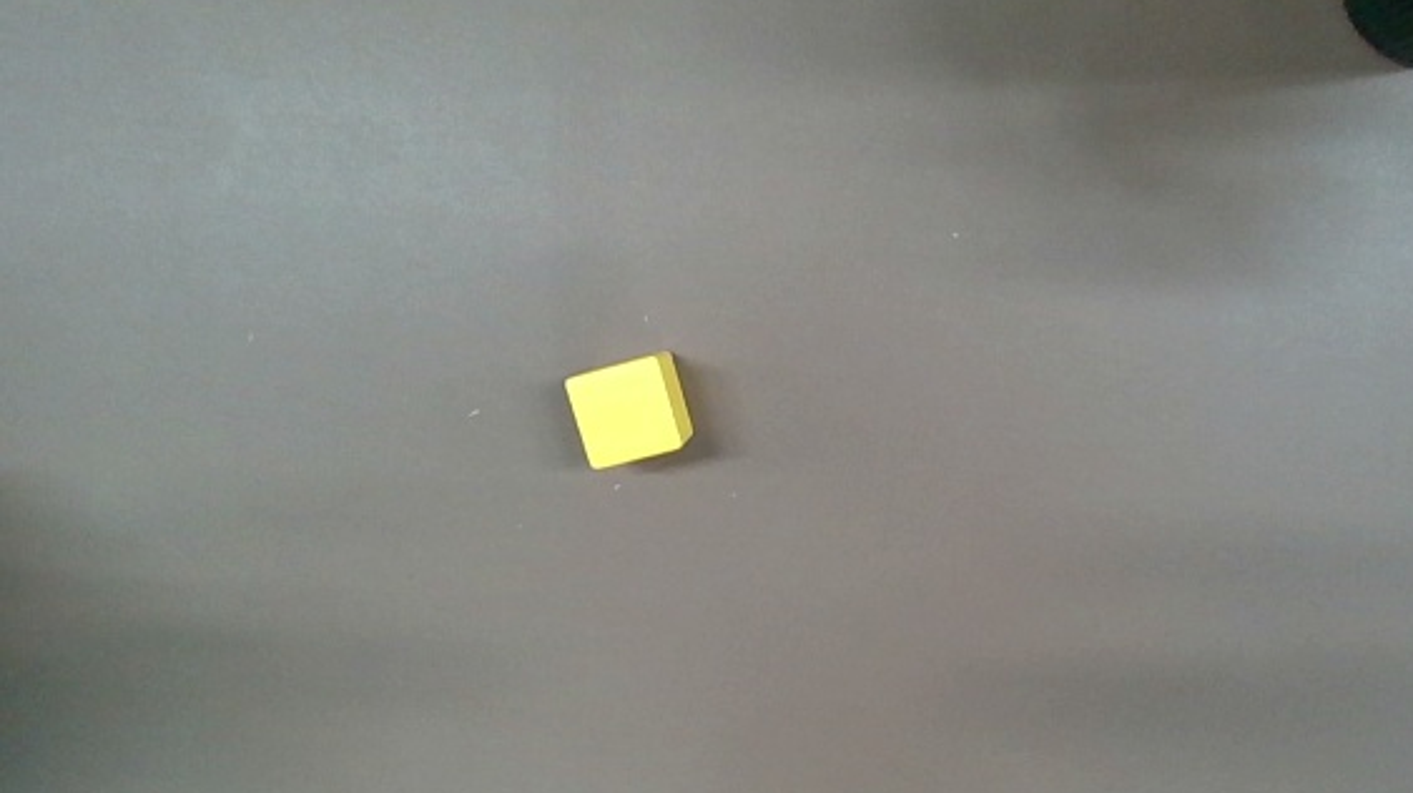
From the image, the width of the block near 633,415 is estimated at 6 centimeters.
